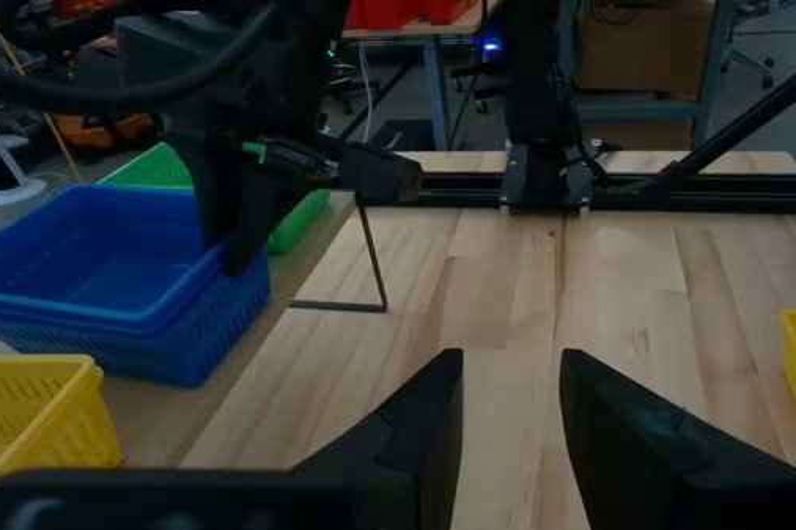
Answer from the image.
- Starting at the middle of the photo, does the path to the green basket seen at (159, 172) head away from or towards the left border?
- towards
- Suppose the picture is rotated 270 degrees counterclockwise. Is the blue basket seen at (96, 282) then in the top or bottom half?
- top
